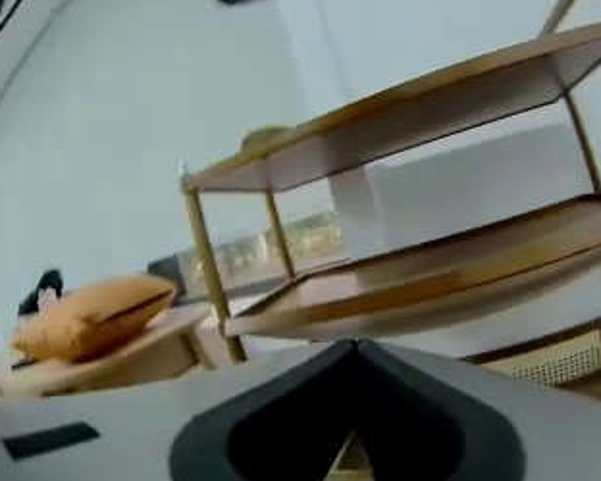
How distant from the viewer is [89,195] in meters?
1.338

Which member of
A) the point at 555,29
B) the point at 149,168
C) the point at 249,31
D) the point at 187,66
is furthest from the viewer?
the point at 149,168

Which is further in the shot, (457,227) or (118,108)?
(118,108)

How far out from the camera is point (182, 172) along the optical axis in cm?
44.4

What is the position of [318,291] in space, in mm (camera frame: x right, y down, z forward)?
(32, 93, 529)

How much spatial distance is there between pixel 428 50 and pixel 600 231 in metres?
0.530

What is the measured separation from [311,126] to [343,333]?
264 mm

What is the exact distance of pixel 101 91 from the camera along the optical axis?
123.4 cm

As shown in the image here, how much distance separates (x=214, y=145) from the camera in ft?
3.207

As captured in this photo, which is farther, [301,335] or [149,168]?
[149,168]

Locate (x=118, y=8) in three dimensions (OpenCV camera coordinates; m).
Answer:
(-1.011, -1.140, 1.159)

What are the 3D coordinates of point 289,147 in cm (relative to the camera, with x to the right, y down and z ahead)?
(-1.5, -11.6, 35.5)

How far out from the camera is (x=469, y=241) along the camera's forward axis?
474 mm

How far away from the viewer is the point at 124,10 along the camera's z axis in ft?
3.733

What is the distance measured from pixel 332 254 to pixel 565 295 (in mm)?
717

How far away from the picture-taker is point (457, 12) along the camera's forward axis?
0.475 meters

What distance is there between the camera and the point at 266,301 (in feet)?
1.726

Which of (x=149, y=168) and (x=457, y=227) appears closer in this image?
(x=457, y=227)

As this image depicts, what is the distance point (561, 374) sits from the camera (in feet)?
1.538

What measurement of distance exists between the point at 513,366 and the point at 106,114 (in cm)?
177.7

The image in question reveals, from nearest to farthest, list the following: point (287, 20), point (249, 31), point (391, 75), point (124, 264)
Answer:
point (391, 75), point (287, 20), point (249, 31), point (124, 264)

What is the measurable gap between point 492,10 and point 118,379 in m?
1.087

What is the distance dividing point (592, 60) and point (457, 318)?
1.289ft
